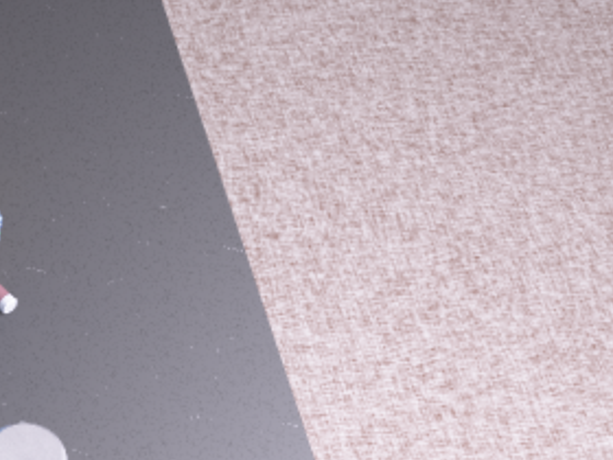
camera proximity the spot at <38, 445> vs the spot at <265, 263>: The spot at <38, 445>.
camera proximity the spot at <184, 410> vs the spot at <397, 393>: The spot at <184, 410>.
the spot at <99, 342> range from camera: 5ft.
measured depth of the spot at <226, 351>: 5ft.
estimated depth of the spot at <9, 305>: 5ft.
est. distance the spot at <38, 445> to the spot at <226, 351>: 1ft.
